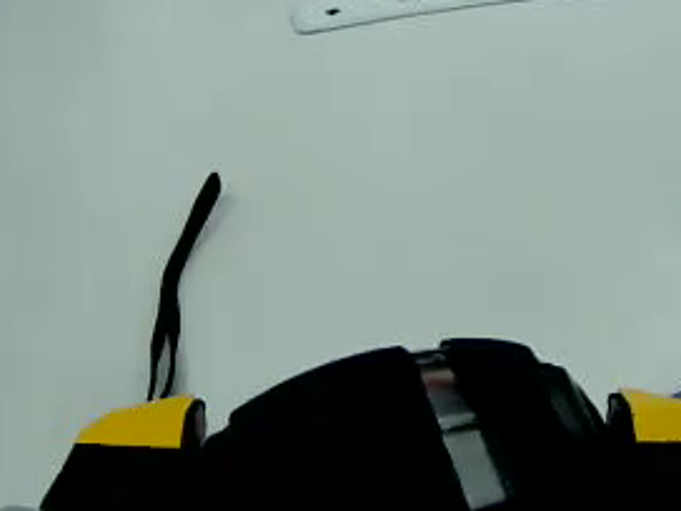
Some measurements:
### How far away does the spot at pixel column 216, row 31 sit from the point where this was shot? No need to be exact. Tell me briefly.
From the lens, the spot at pixel column 216, row 31 is about 36cm away.

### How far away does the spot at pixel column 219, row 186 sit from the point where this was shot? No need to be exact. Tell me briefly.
From the lens, the spot at pixel column 219, row 186 is about 23cm away.

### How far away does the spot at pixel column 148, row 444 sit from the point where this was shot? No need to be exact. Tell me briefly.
From the lens, the spot at pixel column 148, row 444 is about 9cm away.

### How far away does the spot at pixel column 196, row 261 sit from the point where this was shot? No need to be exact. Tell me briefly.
From the lens, the spot at pixel column 196, row 261 is about 22cm away.

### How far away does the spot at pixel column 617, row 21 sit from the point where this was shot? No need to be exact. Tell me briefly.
From the lens, the spot at pixel column 617, row 21 is about 33cm away.

